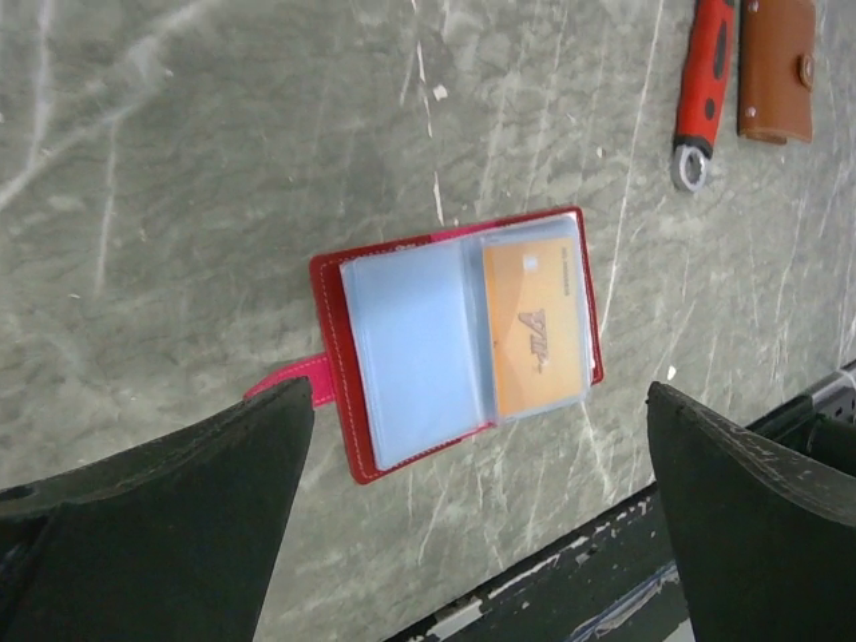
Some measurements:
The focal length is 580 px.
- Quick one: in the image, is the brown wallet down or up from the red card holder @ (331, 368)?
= up
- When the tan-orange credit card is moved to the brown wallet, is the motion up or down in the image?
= up
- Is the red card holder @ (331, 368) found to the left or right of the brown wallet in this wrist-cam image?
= left
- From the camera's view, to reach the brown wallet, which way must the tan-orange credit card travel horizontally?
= right
